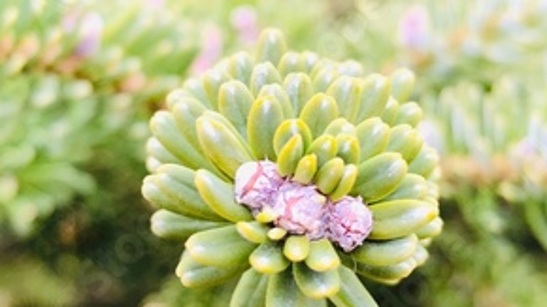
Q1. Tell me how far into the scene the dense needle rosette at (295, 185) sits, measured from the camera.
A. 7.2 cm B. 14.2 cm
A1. B

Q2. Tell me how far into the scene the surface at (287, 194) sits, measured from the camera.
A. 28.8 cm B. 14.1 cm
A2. B

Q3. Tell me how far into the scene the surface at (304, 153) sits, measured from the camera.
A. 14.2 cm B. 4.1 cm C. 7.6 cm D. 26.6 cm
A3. A

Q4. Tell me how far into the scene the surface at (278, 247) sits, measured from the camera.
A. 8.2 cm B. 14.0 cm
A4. B

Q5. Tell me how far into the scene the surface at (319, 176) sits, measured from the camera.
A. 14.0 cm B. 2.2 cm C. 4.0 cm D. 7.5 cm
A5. A

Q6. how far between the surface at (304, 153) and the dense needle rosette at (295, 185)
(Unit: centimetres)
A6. 0.4 cm

